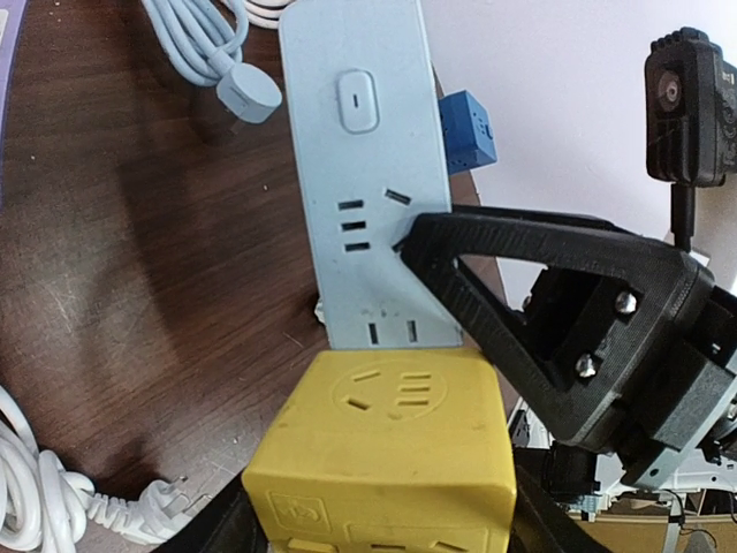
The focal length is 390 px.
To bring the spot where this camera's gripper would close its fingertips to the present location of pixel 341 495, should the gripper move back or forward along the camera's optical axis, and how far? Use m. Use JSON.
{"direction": "back", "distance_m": 0.024}

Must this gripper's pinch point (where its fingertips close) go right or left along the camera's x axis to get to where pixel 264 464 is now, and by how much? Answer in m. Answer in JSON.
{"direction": "left", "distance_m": 0.025}

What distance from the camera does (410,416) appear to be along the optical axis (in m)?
0.087

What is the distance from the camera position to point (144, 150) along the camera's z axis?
0.180 metres

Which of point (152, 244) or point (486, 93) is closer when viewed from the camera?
point (152, 244)

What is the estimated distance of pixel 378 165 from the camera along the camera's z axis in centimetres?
10.6

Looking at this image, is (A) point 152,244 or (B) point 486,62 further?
(B) point 486,62

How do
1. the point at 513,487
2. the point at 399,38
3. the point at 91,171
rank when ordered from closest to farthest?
1. the point at 513,487
2. the point at 399,38
3. the point at 91,171

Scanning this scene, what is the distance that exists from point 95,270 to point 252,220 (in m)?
0.106

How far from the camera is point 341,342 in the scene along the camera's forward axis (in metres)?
0.125

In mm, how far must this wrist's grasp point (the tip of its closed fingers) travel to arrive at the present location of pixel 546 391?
54

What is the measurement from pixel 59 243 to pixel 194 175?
90 mm

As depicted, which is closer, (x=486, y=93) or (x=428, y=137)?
(x=428, y=137)

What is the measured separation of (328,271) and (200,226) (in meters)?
0.129

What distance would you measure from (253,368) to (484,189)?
18.36 inches

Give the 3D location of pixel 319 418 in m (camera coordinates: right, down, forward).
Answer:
(-0.014, 0.031, 0.088)

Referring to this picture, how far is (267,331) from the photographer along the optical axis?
9.35 inches

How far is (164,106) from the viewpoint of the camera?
0.189m

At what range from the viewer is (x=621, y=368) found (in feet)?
0.301

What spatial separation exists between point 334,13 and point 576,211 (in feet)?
1.699

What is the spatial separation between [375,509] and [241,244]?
7.64 inches

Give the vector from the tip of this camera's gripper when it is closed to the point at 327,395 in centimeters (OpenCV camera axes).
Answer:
(-1.4, -2.5, 0.5)

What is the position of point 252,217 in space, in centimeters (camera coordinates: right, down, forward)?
(-8.1, -4.6, 23.8)

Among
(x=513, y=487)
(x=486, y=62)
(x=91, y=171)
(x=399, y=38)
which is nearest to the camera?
(x=513, y=487)

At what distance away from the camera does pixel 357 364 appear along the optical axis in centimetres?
11.4

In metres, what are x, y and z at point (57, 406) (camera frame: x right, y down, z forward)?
(-0.150, 0.055, 0.132)

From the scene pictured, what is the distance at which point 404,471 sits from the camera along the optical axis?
0.227ft
